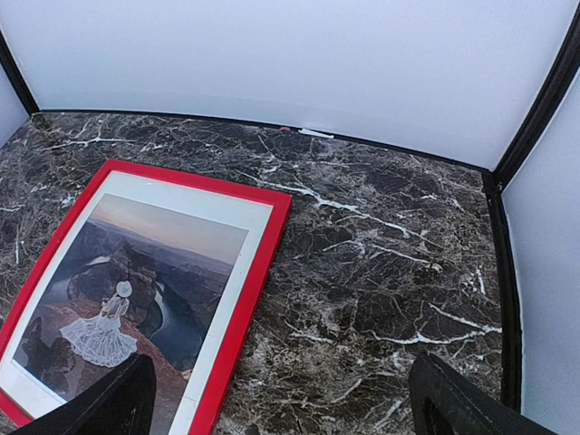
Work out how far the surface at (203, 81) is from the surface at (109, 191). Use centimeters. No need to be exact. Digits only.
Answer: 26
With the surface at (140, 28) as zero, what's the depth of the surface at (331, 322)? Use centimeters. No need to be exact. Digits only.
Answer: -11
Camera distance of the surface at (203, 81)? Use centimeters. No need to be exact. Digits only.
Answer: 53
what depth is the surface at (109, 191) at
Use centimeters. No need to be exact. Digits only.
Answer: 45
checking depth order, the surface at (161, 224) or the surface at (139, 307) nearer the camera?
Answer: surface at (139, 307)
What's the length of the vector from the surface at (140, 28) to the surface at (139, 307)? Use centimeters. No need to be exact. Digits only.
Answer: 47
